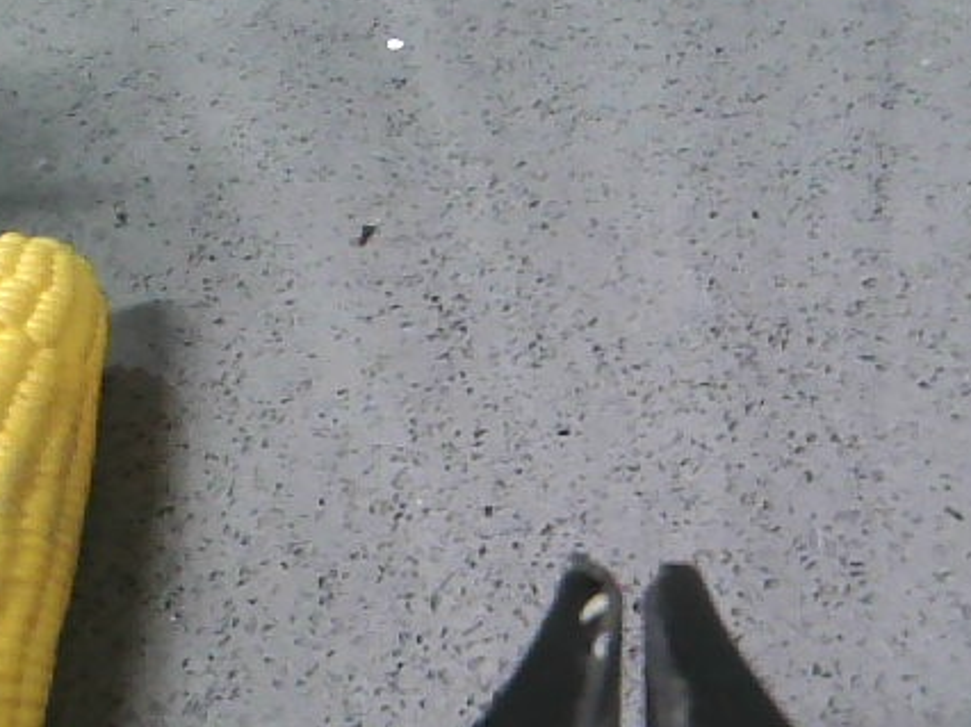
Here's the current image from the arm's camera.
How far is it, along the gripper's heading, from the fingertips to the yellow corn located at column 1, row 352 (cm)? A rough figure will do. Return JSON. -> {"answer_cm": 13}
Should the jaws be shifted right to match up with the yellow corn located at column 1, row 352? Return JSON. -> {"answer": false}
